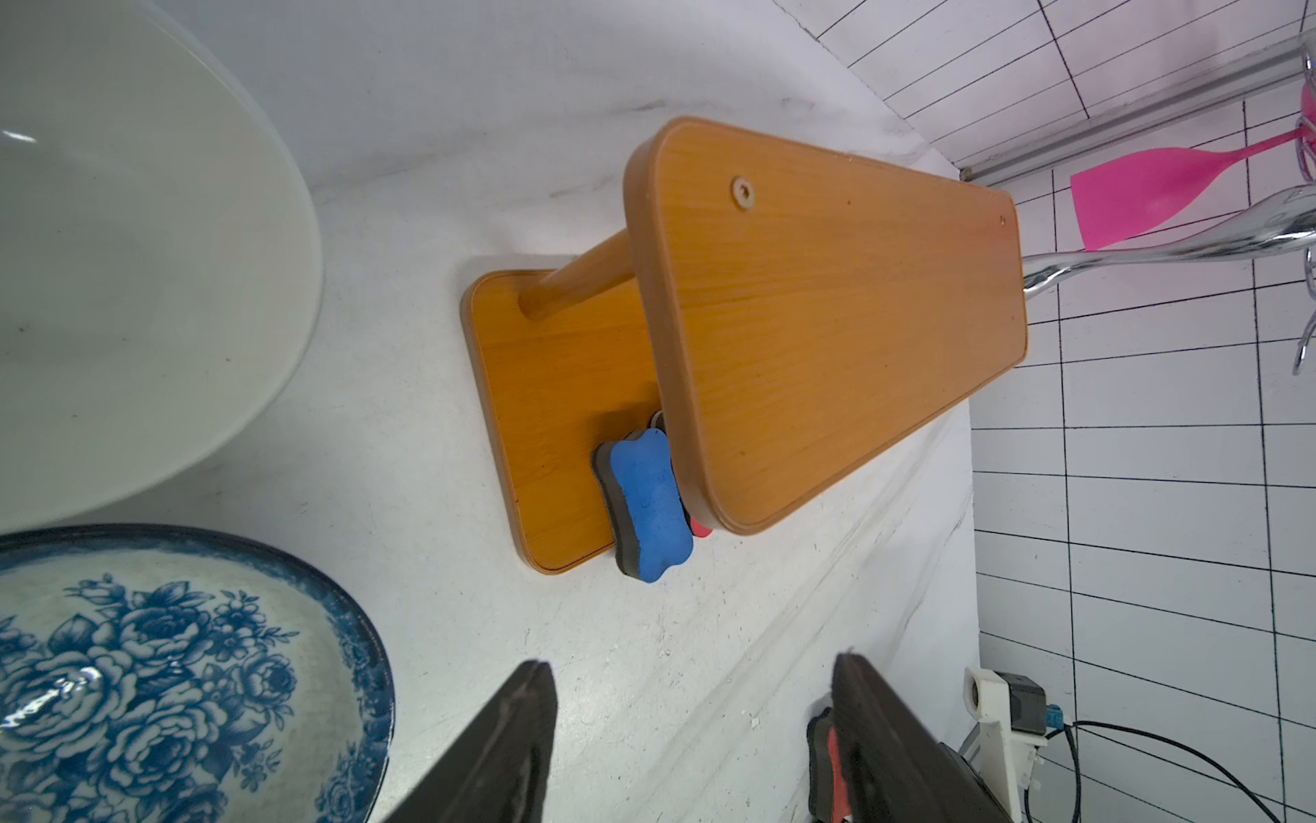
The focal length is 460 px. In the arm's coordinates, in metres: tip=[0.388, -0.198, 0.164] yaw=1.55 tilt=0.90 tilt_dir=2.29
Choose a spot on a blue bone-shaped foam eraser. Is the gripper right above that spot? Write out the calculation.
Blue bone-shaped foam eraser: at (632, 464)
Going straight down, the gripper lands at: (451, 559)
Gap right in the picture ≈ 0.073 m
Gap up in the picture ≈ 0.039 m
Picture right, in the arm's axes = (cos(yaw), sin(yaw)) = (cos(1.55), sin(1.55)) = (0.021, 1.000)
Picture up, in the arm's axes = (-sin(yaw), cos(yaw)) = (-1.000, 0.021)
Move = gap right * picture right + gap up * picture up = 0.073 * (0.021, 1.000) + 0.039 * (-1.000, 0.021) = (-0.037, 0.074) m
Goal = tip + move = (0.388, -0.198) + (-0.037, 0.074) = (0.351, -0.124) m
Distance to move = sqrt((-0.037)^2 + 0.074^2) = 0.083 m
Lined up (within 0.02 m)? 0.083 >= 0.02, so no
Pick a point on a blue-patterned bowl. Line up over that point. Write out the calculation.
Blue-patterned bowl: at (199, 681)
Going straight down, the gripper lands at: (451, 559)
Gap right in the picture ≈ -0.076 m
Gap up in the picture ≈ -0.023 m
Picture right, in the arm's axes = (cos(yaw), sin(yaw)) = (cos(1.55), sin(1.55)) = (0.021, 1.000)
Picture up, in the arm's axes = (-sin(yaw), cos(yaw)) = (-1.000, 0.021)
Move = gap right * picture right + gap up * picture up = -0.076 * (0.021, 1.000) + (-0.023) * (-1.000, 0.021) = (0.021, -0.076) m
Goal = tip + move = (0.388, -0.198) + (0.021, -0.076) = (0.409, -0.274) m
Distance to move = sqrt(0.021^2 + (-0.076)^2) = 0.079 m
Lined up already (within 0.02 m)? 0.079 >= 0.02, so no
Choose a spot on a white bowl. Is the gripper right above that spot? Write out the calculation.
White bowl: at (162, 278)
Going straight down, the gripper lands at: (451, 559)
Gap right in the picture ≈ -0.091 m
Gap up in the picture ≈ 0.094 m
Picture right, in the arm's axes = (cos(yaw), sin(yaw)) = (cos(1.55), sin(1.55)) = (0.021, 1.000)
Picture up, in the arm's axes = (-sin(yaw), cos(yaw)) = (-1.000, 0.021)
Move = gap right * picture right + gap up * picture up = -0.091 * (0.021, 1.000) + 0.094 * (-1.000, 0.021) = (-0.096, -0.089) m
Goal = tip + move = (0.388, -0.198) + (-0.096, -0.089) = (0.292, -0.287) m
Distance to move = sqrt((-0.096)^2 + (-0.089)^2) = 0.131 m
Lined up (within 0.02 m)? 0.131 >= 0.02, so no
